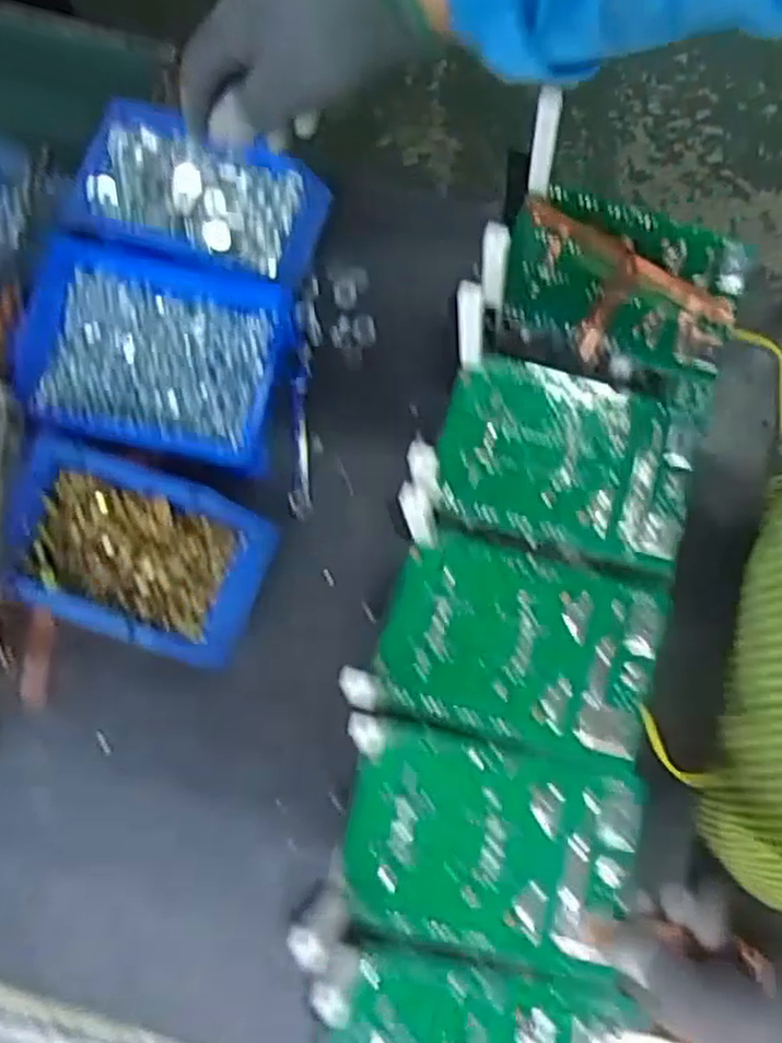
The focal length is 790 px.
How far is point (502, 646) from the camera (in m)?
0.48
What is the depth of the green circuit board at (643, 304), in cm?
54.1
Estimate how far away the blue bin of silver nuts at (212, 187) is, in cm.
63.8
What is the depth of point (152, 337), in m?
0.60
